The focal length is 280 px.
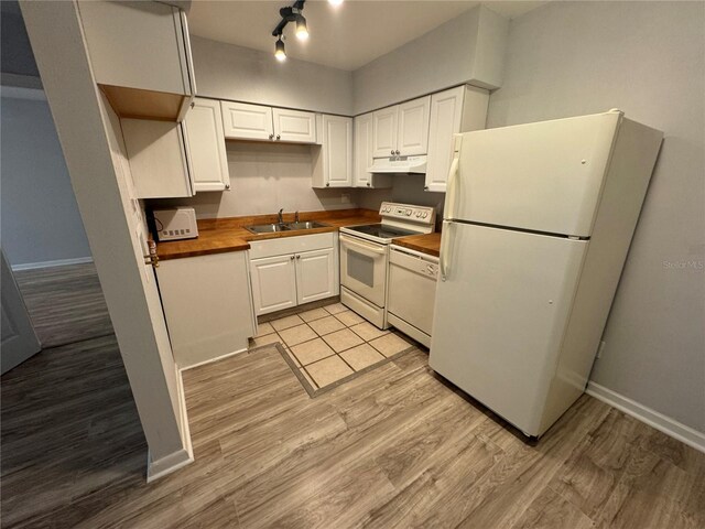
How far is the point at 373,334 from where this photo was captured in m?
2.61

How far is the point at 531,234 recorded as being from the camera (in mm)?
1340

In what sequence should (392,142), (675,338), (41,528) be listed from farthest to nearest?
(392,142) → (675,338) → (41,528)

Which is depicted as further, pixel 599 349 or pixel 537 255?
pixel 599 349

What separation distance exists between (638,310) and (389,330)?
67.2 inches

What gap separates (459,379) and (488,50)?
7.34 ft

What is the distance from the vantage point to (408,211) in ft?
9.04

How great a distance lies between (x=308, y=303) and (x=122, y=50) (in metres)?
2.35

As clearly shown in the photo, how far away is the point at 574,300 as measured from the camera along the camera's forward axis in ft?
4.30

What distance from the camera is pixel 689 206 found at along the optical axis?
1442mm

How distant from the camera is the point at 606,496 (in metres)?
1.31

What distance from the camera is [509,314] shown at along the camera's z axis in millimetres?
1490

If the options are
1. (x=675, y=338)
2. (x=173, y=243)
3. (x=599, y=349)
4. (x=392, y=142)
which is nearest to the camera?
(x=675, y=338)

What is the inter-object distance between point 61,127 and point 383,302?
87.1 inches

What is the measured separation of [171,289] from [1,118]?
4.54 m

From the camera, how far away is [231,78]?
2.44m

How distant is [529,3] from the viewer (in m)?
1.81

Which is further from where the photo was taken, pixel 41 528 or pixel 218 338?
pixel 218 338

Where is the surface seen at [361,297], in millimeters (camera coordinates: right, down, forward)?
(94, 326, 2857)

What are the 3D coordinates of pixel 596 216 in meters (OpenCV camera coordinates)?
(1.04, -0.20, 1.21)

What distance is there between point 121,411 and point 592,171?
2.79 metres

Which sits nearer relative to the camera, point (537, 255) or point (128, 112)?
point (537, 255)

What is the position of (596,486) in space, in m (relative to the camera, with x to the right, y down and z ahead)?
(1.16, 1.05, 1.35)
